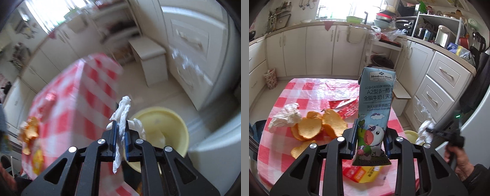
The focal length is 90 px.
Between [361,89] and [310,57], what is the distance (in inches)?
47.44

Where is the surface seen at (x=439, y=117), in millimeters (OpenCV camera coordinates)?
(512, 143, 516)

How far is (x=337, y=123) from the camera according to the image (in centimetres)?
24.0

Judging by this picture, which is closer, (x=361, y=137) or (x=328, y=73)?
(x=361, y=137)

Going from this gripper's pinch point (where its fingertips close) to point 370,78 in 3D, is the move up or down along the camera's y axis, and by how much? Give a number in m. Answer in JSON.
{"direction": "up", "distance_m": 0.055}

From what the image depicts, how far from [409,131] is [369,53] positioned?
82.4 centimetres

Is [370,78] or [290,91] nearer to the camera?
[370,78]

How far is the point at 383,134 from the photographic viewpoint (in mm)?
86

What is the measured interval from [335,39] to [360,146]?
3.702ft

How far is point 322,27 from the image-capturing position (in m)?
0.719

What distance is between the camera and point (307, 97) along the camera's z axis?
314mm

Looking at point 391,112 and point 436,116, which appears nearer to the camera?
point 391,112

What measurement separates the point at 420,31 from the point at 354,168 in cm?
128.9

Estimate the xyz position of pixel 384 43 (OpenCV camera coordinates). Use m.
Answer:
(0.163, -0.550, 0.823)

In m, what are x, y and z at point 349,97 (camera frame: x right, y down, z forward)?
(-0.080, -0.002, 0.375)

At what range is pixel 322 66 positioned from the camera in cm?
104.1

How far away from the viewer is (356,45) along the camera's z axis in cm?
98.4

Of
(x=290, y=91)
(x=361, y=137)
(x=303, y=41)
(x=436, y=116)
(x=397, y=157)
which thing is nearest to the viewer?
(x=397, y=157)

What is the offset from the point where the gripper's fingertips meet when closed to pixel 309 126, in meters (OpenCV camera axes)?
(-0.163, 0.045, 0.075)

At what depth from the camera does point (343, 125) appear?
24.4cm

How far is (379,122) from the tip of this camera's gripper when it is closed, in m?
0.045

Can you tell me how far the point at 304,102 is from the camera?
0.290 metres

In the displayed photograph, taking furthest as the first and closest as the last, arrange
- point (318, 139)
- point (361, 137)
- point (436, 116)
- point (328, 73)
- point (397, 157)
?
1. point (328, 73)
2. point (436, 116)
3. point (318, 139)
4. point (361, 137)
5. point (397, 157)

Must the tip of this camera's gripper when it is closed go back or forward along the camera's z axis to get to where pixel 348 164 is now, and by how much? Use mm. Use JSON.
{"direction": "forward", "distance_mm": 33}

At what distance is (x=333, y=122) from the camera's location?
0.236 metres

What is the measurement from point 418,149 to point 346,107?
0.281 meters

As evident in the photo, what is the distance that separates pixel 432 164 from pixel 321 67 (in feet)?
4.218
